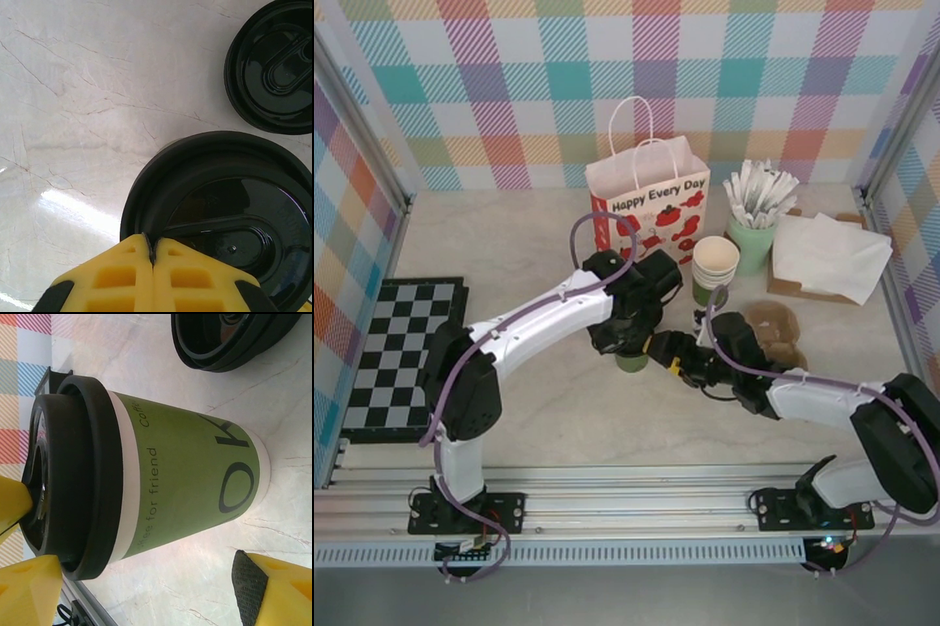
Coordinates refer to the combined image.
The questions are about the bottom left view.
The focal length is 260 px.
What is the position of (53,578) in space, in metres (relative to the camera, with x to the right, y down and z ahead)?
(-0.035, 0.037, 0.084)

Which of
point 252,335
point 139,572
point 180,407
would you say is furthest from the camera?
point 139,572

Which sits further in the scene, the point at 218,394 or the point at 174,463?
the point at 218,394

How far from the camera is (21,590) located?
64mm

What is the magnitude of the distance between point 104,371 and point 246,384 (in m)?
0.240

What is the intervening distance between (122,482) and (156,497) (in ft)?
0.051

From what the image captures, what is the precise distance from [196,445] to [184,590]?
6.22 inches

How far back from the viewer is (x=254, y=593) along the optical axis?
0.259 ft

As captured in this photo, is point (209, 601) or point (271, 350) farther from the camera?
point (209, 601)

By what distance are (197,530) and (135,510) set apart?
0.050 m

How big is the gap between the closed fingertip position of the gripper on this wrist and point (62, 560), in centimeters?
3.4

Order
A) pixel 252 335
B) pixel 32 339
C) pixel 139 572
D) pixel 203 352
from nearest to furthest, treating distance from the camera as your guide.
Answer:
pixel 252 335
pixel 203 352
pixel 139 572
pixel 32 339

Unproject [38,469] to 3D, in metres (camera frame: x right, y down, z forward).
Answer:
(-0.058, -0.001, 0.124)

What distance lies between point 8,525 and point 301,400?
0.521 feet

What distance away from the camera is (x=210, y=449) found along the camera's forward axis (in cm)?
11.7

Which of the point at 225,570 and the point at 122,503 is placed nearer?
the point at 122,503

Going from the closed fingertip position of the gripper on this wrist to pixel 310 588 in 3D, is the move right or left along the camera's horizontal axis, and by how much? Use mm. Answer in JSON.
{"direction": "right", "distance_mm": 46}

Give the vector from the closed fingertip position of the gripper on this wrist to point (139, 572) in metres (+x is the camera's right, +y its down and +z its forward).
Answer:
(-0.016, 0.080, 0.192)

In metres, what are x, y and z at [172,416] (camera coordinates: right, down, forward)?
(0.007, -0.023, 0.114)

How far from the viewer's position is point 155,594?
260 millimetres

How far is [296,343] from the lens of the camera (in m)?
0.137

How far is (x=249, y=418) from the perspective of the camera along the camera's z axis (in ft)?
0.532

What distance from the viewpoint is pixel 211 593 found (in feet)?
0.635

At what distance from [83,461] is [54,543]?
3.1cm

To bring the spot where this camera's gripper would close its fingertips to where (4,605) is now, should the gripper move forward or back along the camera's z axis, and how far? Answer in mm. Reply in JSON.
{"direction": "back", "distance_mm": 35}

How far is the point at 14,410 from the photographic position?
0.627 metres

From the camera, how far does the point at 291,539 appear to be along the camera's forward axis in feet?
0.468
